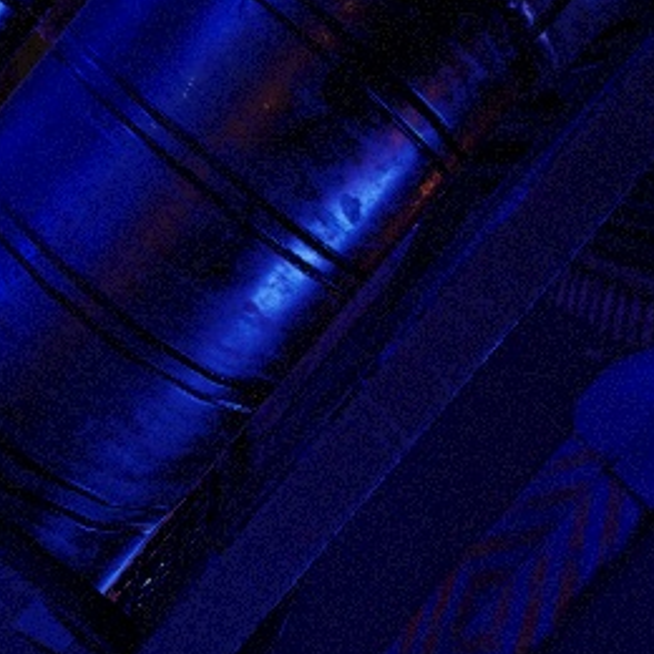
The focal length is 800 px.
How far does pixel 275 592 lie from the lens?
2.16 meters

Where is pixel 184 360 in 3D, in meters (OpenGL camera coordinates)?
(-0.41, -0.08, -2.34)

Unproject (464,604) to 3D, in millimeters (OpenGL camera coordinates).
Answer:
(591, -1202, -4089)

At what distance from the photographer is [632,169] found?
1.98 meters

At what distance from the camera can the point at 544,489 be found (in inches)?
162

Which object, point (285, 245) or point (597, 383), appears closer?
point (285, 245)

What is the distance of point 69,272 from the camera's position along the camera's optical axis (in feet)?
7.12

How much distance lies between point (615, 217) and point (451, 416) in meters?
1.84

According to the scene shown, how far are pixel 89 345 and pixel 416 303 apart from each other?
2.95 ft

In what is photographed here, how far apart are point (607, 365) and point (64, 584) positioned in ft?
9.80

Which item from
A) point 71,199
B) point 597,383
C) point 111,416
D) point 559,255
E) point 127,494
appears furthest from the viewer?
point 597,383

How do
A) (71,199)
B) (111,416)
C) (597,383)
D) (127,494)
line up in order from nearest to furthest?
(71,199) < (111,416) < (127,494) < (597,383)

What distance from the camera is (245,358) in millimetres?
2445

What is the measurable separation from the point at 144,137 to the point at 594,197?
1164 millimetres

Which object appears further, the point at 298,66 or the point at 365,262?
the point at 365,262

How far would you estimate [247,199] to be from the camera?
217 centimetres

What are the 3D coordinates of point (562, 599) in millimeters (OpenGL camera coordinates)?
(900, -1021, -3590)

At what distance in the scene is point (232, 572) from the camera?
213cm

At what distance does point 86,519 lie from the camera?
247 centimetres

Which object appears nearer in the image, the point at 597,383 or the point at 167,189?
the point at 167,189

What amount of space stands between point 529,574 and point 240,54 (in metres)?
2.71

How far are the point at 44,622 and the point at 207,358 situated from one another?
77 centimetres

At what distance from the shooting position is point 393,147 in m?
2.27
